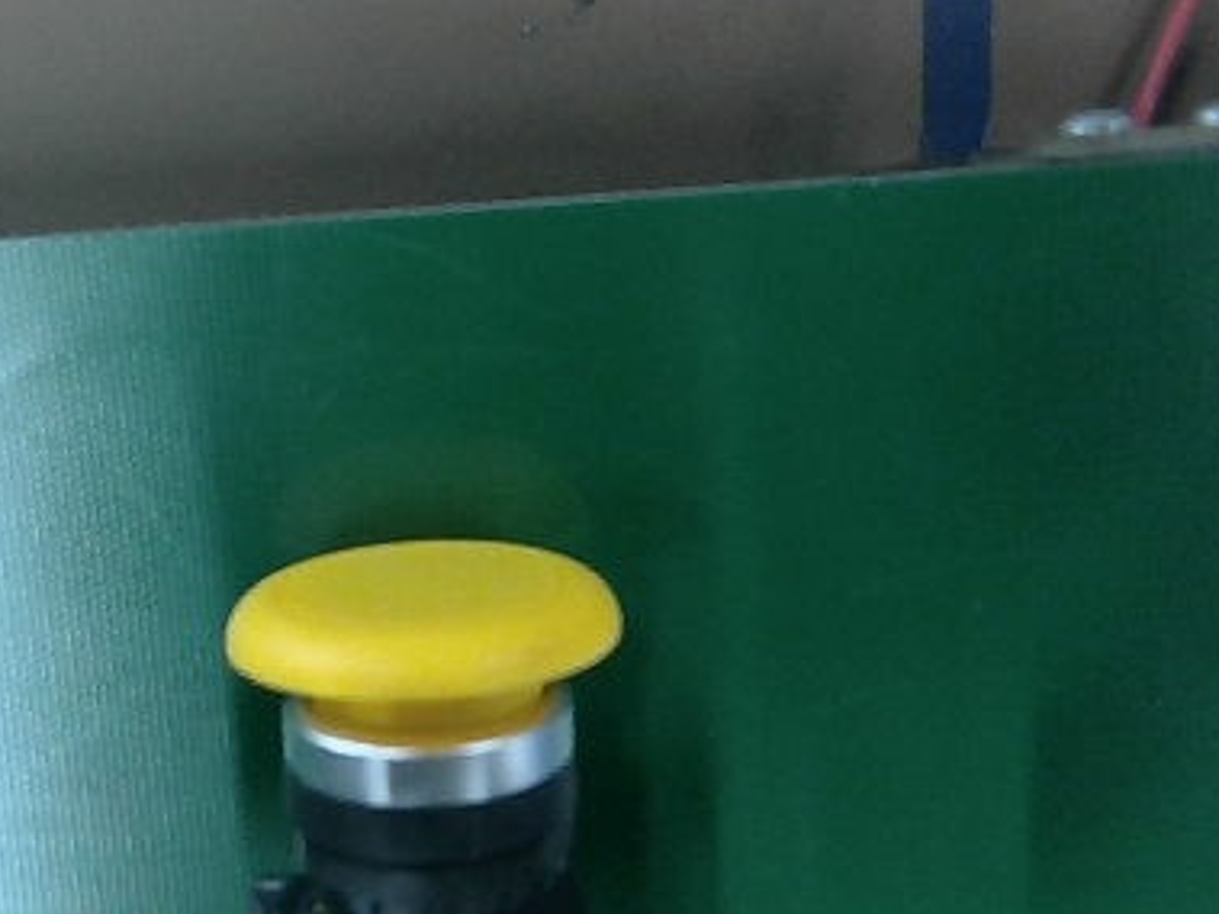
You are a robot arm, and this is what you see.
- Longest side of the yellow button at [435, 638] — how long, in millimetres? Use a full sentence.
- The overall length of the yellow button at [435, 638] works out to 40 mm.
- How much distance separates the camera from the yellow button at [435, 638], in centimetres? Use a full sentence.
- In camera coordinates, the yellow button at [435, 638] has a depth of 14.7 cm.
